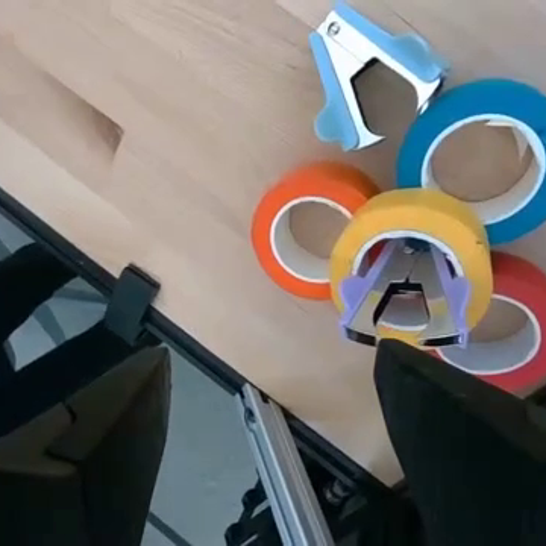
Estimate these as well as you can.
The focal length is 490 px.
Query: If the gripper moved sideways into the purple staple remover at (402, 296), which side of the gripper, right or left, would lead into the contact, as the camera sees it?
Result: Right
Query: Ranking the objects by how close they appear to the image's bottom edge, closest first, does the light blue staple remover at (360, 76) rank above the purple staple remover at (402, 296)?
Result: No
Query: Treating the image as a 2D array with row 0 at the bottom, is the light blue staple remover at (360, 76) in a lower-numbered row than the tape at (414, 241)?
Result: No
